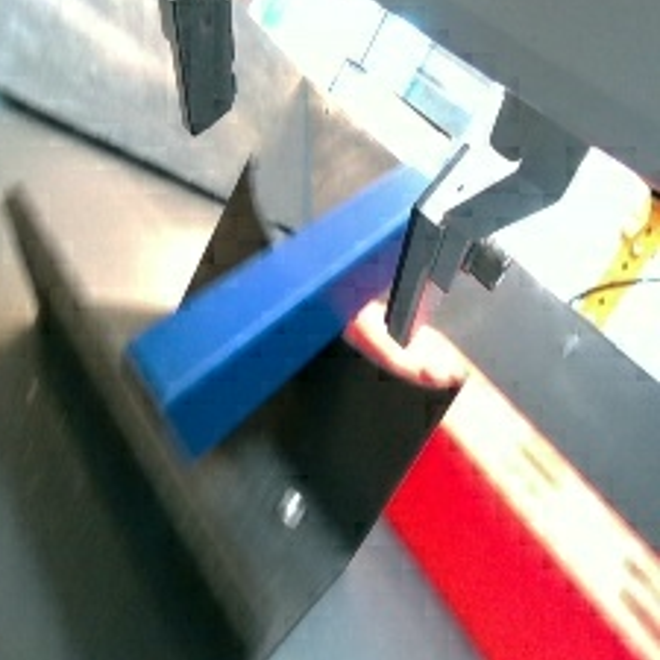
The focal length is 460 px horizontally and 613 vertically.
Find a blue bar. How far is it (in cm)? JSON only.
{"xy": [209, 365], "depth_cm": 12.4}
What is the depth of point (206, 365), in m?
0.12
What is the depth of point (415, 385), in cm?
17.2
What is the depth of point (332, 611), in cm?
16.3
